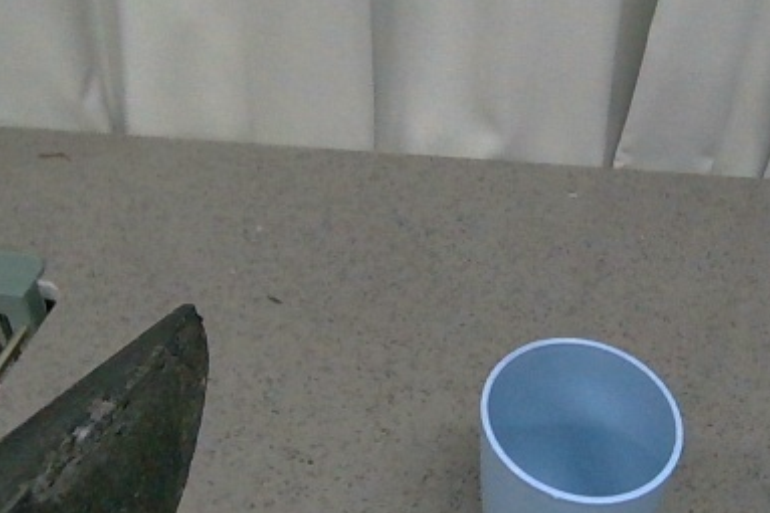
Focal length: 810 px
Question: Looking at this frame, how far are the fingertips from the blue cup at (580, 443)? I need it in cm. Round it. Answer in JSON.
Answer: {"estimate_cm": 29}

